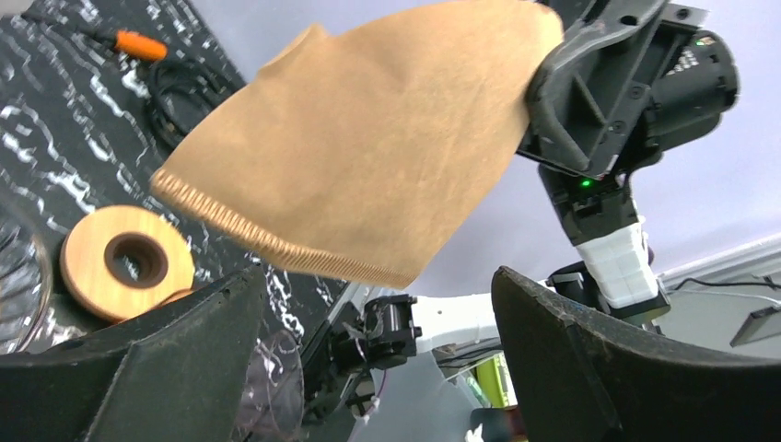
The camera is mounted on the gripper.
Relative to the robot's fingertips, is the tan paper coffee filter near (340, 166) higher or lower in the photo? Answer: Higher.
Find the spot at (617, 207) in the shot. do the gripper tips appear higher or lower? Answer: Lower.
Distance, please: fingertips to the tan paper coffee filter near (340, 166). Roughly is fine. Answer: Roughly 2 inches.
